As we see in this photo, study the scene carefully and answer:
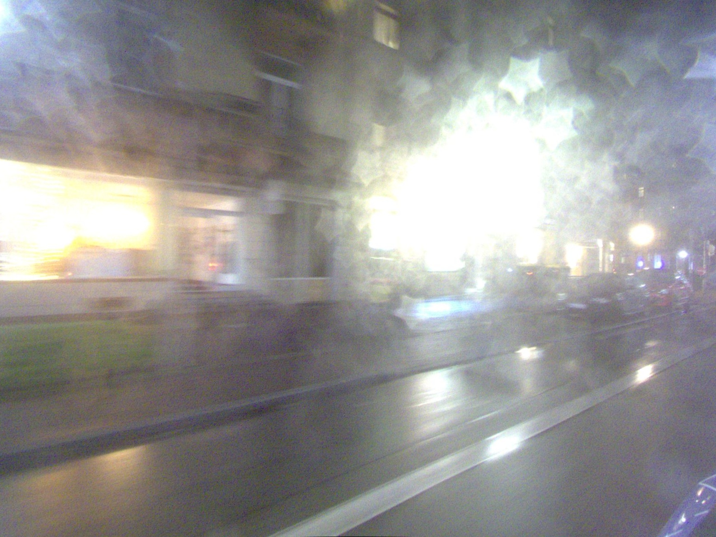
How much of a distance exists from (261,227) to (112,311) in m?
4.29

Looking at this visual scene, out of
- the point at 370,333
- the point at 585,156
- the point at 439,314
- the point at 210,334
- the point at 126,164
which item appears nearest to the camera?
the point at 210,334

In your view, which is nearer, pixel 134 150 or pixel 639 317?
pixel 134 150

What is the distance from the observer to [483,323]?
433 inches

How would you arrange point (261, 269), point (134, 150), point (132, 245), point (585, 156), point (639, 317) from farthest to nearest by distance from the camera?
point (585, 156)
point (132, 245)
point (639, 317)
point (261, 269)
point (134, 150)

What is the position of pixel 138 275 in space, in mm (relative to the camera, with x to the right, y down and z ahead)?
(-6516, 192, 13165)

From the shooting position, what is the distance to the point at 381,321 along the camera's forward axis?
407 inches

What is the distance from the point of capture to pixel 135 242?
13147 millimetres

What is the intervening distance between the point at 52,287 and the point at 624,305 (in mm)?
14850

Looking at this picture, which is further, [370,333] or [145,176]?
[145,176]

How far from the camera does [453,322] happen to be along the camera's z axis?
10649mm

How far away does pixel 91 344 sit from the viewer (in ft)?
19.9

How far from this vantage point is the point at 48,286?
31.1ft

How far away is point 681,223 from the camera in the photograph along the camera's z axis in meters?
43.6

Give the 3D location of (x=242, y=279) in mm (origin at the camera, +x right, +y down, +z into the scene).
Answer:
(-3354, 317, 12920)

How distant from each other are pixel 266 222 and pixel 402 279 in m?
4.26

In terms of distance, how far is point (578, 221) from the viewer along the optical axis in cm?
2484

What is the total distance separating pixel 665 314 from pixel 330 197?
11.7 metres

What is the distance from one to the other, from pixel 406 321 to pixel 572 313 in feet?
20.2

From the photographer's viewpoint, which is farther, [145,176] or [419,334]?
[145,176]

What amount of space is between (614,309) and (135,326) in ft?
40.9

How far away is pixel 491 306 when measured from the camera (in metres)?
14.1

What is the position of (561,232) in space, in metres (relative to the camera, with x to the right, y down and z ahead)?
(10.77, -1.86, 23.50)
